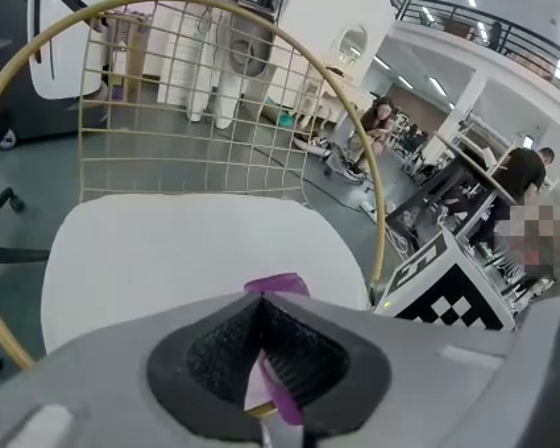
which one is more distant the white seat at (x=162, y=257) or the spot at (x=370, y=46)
The spot at (x=370, y=46)
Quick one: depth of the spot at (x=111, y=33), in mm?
About 680 millimetres
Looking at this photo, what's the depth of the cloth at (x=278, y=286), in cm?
About 20.9 centimetres
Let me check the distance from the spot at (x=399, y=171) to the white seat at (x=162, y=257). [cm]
About 363.9 centimetres
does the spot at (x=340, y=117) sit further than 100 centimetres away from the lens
Yes
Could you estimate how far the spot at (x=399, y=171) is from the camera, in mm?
About 3025 millimetres
